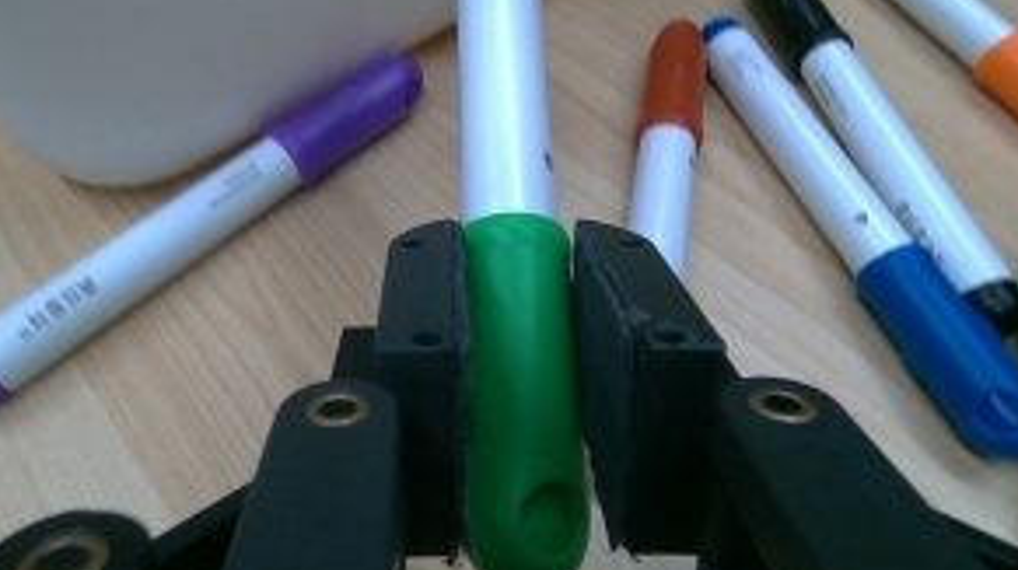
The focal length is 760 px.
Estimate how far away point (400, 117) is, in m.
0.208
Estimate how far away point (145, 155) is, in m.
0.182
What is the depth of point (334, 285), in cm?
18.3
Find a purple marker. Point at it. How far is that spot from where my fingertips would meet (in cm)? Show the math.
Where the fingertips would meet: pixel (513, 275), depth ≈ 11.2 cm
Purple marker: pixel (71, 309), depth ≈ 16.4 cm
Forward = object depth − fingertip depth = 16.4 − 11.2 = 5.2 cm
Right of the fingertips ≈ -9.2 cm
Down from the fingertips ≈ 1.1 cm
Total distance = √(forward² + right² + down²) = √(5.2² + (-9.2)² + 1.1²) = 10.6 cm
